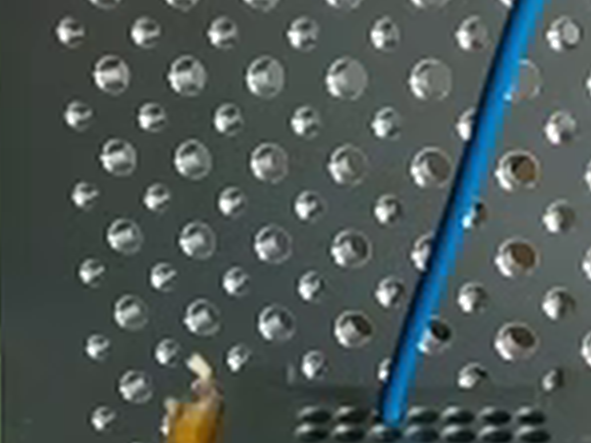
real distance the point at (413, 29) to the point at (101, 397) ... 0.129 m
real distance the point at (545, 105) to the point at (249, 237) ... 0.079 m
real distance the point at (465, 61) to the point at (289, 113) ... 0.044 m
the point at (545, 105) distance to camera ... 0.262 m
